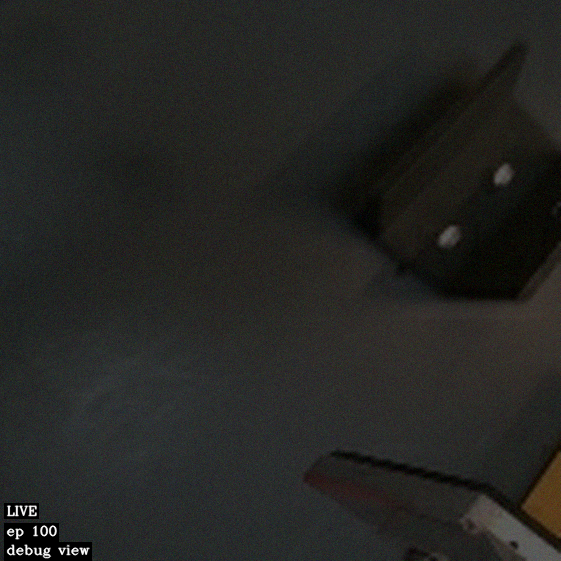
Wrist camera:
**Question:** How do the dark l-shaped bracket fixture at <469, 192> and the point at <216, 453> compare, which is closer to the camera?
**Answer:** The point at <216, 453>

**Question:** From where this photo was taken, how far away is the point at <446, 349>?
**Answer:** Approximately 35.8 centimeters

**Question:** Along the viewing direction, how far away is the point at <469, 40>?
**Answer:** Approximately 36.8 centimeters

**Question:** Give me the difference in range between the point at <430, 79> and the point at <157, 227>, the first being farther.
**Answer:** Approximately 6.0 centimeters

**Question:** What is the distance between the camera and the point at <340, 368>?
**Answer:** Approximately 33.2 centimeters

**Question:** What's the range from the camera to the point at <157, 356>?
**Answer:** Approximately 29.6 centimeters

